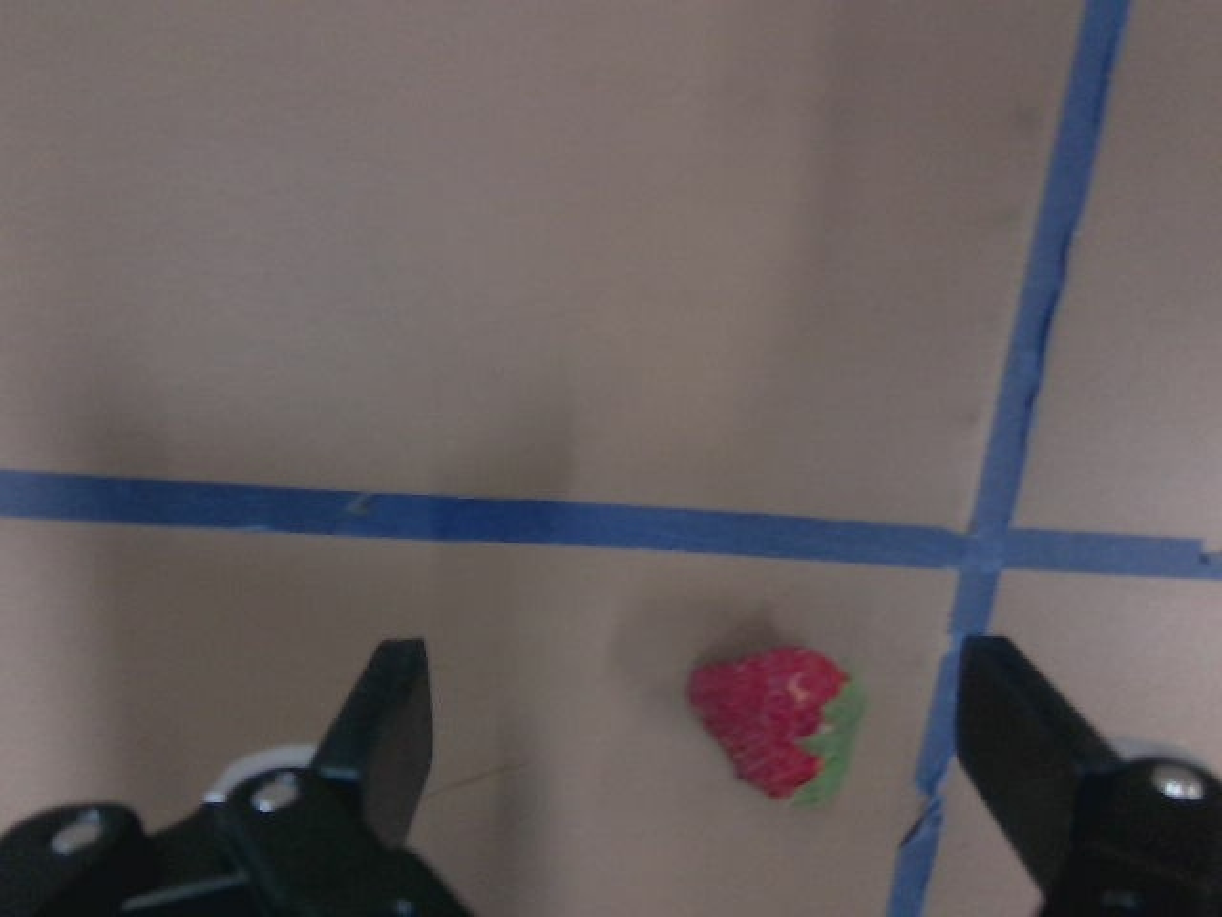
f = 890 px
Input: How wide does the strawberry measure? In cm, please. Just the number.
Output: 4
